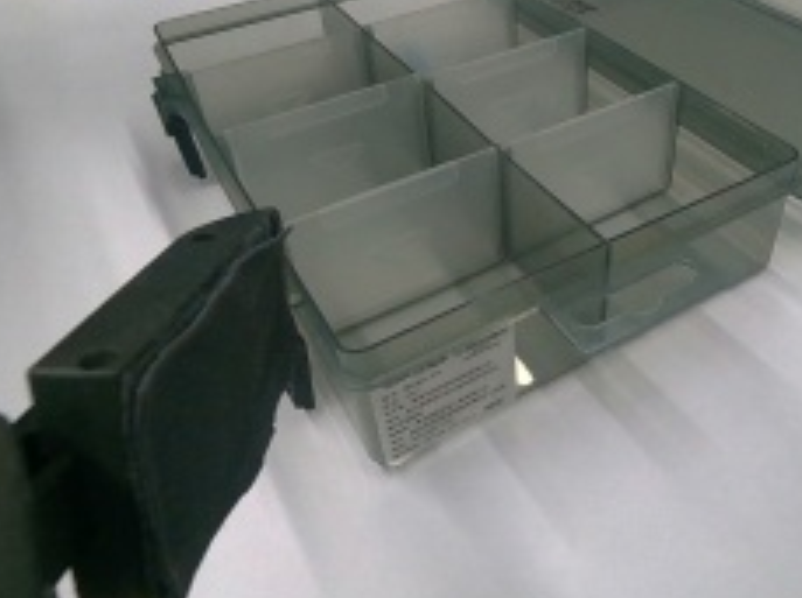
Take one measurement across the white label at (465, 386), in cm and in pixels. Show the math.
Real size ≈ 3.4 cm
Opposite edges: (378, 430), (513, 363)
Size in the image = sqrt((513 - 378)^2 + (430 - 363)^2) = 151 px
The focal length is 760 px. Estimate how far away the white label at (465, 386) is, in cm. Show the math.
Distance from the camera = focal length * real size / size in the image = 760 * 3.4 / 151 = 17.1 cm
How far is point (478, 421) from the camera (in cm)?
18.6
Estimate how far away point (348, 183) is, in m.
0.244
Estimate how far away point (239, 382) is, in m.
0.077
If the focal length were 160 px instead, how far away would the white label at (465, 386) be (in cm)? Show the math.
Distance from the camera = focal length * real size / size in the image = 160 * 3.4 / 151 = 3.6 cm
